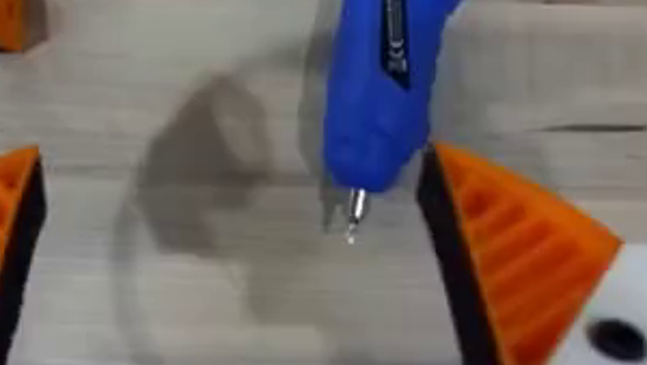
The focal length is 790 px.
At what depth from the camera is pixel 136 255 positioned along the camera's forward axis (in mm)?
382

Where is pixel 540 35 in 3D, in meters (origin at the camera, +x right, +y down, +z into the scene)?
(0.102, -0.071, 0.391)

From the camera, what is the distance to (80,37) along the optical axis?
1.216 feet

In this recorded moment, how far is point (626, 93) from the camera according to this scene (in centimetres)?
39.7

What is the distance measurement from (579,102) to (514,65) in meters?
0.035

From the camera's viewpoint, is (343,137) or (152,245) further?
(152,245)

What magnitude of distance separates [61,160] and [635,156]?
0.277m

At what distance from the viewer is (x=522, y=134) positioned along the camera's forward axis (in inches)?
15.50

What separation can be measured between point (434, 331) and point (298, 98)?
0.131 m

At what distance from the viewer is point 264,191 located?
385 mm

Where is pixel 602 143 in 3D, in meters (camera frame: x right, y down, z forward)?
(0.132, -0.019, 0.397)

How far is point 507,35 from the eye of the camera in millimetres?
390

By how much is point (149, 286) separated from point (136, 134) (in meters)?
0.074

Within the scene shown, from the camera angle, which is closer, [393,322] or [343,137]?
[343,137]

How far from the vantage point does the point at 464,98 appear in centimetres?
39.0

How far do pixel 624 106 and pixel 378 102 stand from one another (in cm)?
13.1

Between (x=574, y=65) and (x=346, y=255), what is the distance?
14.2 centimetres

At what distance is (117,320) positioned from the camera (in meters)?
0.383

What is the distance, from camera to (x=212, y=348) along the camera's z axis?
0.389 meters

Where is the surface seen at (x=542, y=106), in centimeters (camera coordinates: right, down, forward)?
(10.3, -3.7, 39.4)
